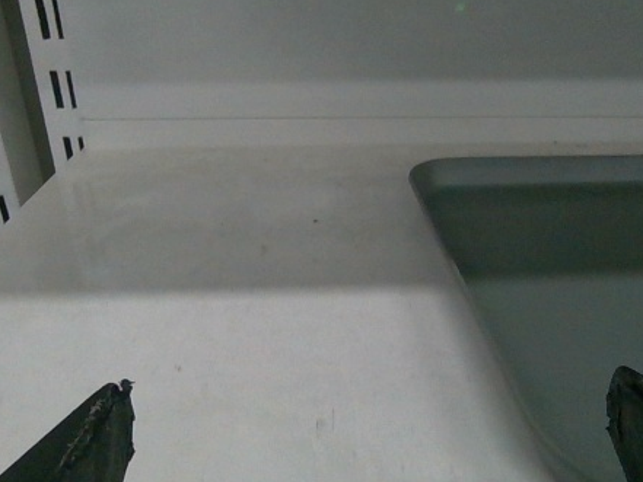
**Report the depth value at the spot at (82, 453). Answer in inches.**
The camera is 3 in from the spot at (82, 453).

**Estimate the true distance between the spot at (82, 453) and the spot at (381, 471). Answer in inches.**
About 5 in, straight-line.

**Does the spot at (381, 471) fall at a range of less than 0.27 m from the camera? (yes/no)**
yes

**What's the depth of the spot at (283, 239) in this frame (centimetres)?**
About 33 cm from the camera.

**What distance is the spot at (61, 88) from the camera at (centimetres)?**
45 cm, roughly.

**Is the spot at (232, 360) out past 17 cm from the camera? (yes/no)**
yes

